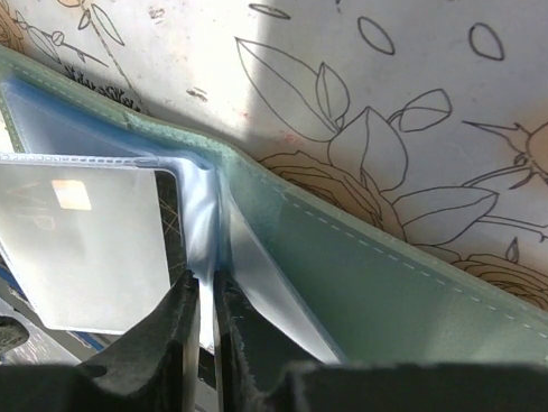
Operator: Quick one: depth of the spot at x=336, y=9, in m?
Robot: 0.078 m.
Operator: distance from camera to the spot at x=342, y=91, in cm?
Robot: 8.8 cm.
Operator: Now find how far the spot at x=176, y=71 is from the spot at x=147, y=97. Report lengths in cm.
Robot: 1.4 cm.
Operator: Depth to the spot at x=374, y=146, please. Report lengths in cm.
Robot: 9.2 cm.
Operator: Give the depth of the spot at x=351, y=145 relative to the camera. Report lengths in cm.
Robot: 9.4 cm.
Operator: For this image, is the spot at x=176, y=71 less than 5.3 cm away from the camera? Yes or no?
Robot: No.
